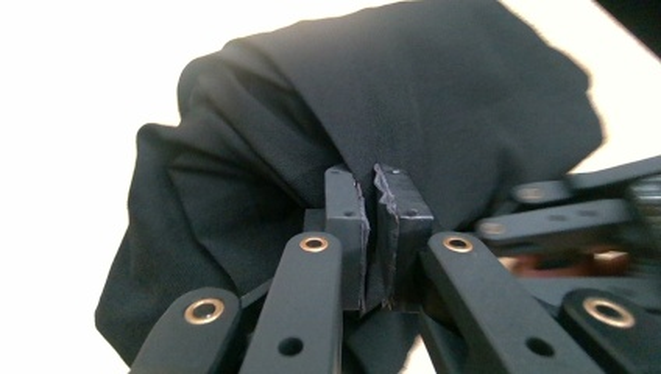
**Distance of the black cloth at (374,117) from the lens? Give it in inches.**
roughly 4.9 in

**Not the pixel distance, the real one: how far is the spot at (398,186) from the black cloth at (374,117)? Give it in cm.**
roughly 3.9 cm

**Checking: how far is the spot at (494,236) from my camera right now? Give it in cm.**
roughly 11.4 cm

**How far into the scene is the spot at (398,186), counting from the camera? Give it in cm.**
roughly 9.5 cm

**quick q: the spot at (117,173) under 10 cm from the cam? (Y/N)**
N

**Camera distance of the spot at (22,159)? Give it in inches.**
roughly 5.4 in

